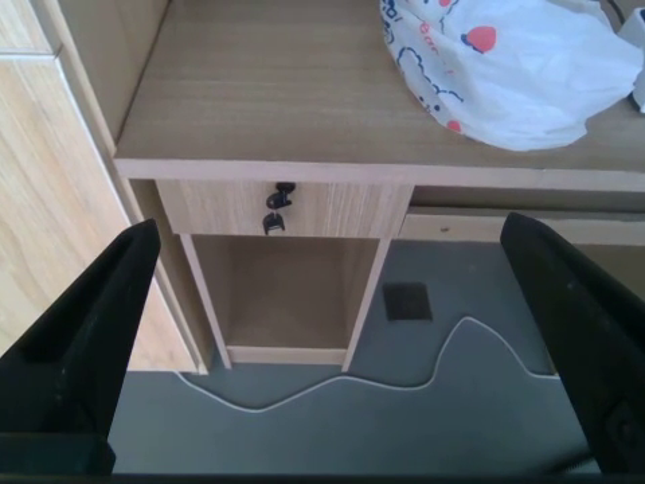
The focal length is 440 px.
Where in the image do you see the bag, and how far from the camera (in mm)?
(503, 67), 417 mm

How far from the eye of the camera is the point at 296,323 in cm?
94.1

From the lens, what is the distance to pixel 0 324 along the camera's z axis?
72.7cm

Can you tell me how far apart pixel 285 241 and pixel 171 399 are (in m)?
0.435

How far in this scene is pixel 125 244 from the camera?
0.362 feet

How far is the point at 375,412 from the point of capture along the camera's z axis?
0.979m

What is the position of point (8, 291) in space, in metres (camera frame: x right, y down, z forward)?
(-0.476, 0.074, 0.636)

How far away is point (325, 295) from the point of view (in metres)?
0.982

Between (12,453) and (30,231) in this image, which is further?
(30,231)

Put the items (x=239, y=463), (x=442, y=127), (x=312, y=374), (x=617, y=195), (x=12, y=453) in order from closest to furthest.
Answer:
(x=12, y=453) < (x=442, y=127) < (x=617, y=195) < (x=239, y=463) < (x=312, y=374)

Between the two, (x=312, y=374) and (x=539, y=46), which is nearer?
(x=539, y=46)

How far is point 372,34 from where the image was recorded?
59.3cm

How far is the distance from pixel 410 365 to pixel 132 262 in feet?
3.318

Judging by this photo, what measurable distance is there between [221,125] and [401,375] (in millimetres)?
759

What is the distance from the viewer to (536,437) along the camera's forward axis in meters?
0.988

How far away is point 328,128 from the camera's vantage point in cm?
48.2

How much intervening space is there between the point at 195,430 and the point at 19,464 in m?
0.955

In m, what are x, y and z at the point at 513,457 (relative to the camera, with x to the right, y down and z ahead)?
(0.400, 0.454, 0.962)
